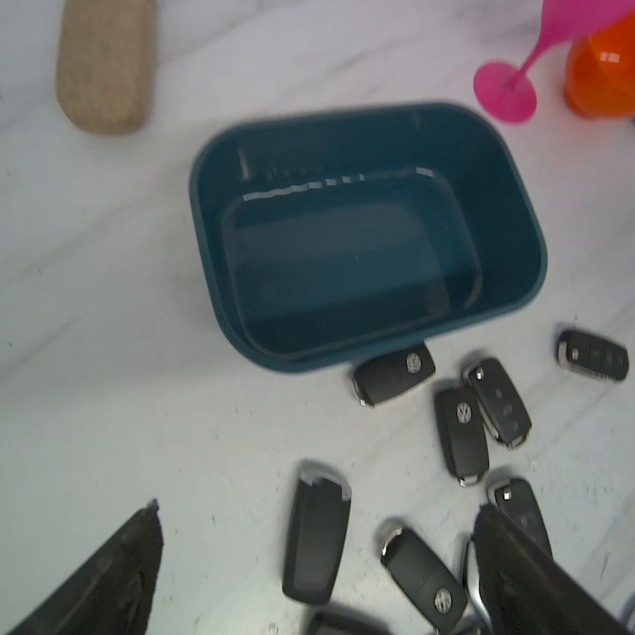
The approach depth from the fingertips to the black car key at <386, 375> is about 6 in.
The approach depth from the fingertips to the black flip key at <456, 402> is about 6 in.
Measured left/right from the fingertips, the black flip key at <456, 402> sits 5 in right.
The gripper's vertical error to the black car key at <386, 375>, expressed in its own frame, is 3 in down.
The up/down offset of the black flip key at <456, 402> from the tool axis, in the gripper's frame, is 4 in down.
